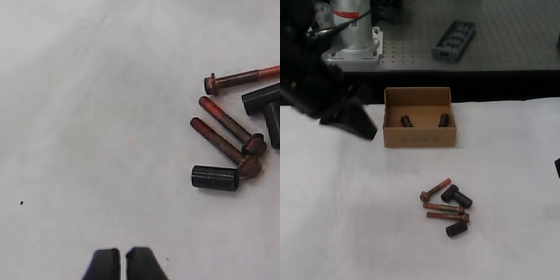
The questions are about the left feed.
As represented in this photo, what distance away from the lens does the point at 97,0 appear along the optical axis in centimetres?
49.8

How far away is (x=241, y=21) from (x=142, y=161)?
0.505 ft

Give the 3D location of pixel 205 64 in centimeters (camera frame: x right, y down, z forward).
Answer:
(5.8, -6.8, 40.8)

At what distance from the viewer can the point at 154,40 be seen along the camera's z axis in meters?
0.443

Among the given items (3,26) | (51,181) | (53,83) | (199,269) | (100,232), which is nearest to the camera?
(199,269)

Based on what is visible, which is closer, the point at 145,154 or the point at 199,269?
the point at 199,269

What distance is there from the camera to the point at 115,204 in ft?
1.276

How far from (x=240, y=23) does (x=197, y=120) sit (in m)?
0.102

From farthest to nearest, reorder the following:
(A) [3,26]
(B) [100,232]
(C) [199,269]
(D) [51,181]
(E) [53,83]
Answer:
(A) [3,26] > (E) [53,83] > (D) [51,181] > (B) [100,232] > (C) [199,269]

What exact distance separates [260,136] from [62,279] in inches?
7.97

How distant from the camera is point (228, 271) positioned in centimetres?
33.0

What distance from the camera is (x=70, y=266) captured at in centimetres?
38.3

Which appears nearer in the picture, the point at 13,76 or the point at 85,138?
the point at 85,138

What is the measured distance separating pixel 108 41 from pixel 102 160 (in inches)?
5.25

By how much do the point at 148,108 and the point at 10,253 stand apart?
7.33 inches

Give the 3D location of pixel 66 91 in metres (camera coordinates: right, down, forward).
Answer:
(-0.076, -0.051, 0.464)

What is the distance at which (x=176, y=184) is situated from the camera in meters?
0.373

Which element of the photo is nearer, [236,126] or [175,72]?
[236,126]

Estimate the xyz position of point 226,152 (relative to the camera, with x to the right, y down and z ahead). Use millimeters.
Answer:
(68, 10, 358)

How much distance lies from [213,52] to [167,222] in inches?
6.24

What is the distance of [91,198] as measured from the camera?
0.401 meters

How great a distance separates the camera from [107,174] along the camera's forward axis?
40.4 centimetres

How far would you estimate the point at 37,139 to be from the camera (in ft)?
1.491
